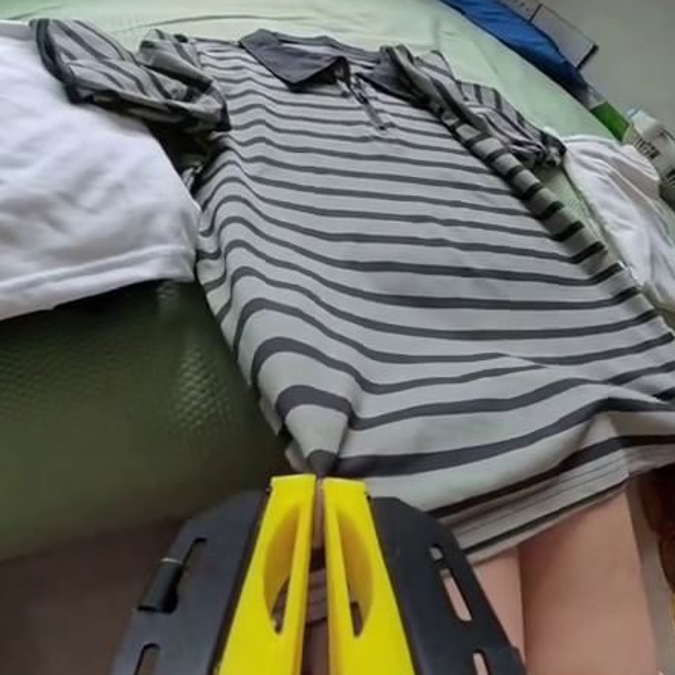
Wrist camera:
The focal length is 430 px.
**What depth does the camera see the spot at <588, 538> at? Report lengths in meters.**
Around 0.301m.

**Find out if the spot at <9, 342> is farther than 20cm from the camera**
Yes.

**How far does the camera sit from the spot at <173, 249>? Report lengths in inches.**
Around 13.0in.

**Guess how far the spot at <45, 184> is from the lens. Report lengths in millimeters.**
Around 279mm.

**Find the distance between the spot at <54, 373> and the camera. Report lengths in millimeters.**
Around 301mm.

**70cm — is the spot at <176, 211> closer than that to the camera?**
Yes.

